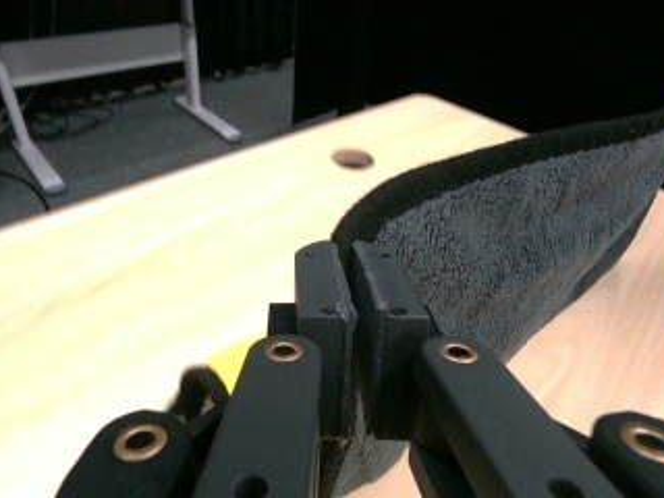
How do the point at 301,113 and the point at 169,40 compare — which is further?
the point at 169,40

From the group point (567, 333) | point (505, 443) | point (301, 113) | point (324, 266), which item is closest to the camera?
point (505, 443)

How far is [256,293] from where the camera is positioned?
1.111 ft

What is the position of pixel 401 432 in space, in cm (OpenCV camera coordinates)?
(1.2, 3.3, 8.1)

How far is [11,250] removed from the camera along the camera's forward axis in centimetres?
34.2

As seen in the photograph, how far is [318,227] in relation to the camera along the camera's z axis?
413mm

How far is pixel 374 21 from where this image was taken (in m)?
1.398

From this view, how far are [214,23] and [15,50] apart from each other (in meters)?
1.124

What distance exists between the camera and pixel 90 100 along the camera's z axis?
2151 millimetres

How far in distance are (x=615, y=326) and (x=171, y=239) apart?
361 millimetres

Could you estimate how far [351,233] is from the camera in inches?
4.69

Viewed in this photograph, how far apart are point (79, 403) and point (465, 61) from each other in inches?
43.84

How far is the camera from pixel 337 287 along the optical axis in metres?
0.088

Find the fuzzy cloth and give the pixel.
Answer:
[530, 237]

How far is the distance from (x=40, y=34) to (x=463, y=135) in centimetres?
200.1

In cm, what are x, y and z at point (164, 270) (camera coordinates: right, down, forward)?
(-13.2, 1.7, 34.5)

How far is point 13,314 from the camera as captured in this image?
0.294 meters

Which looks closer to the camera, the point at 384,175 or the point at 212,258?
the point at 212,258
